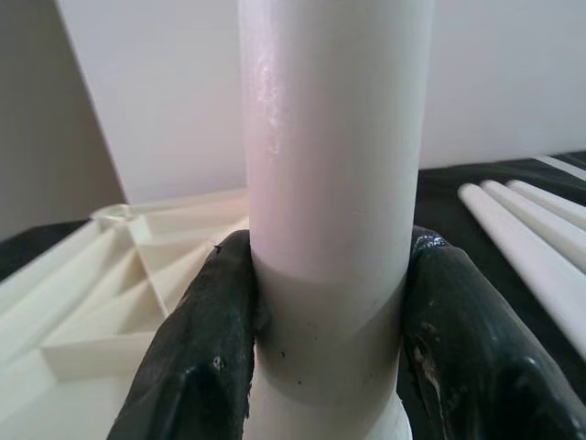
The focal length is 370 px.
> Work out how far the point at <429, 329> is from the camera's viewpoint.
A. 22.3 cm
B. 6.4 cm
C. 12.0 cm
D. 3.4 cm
B.
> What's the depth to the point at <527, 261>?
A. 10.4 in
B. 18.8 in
A.
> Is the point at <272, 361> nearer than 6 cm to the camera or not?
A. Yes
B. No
B.
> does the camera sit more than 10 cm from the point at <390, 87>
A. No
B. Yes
A.
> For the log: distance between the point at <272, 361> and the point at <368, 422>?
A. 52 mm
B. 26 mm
B.
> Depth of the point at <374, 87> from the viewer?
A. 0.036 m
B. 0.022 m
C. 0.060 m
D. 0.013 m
C.
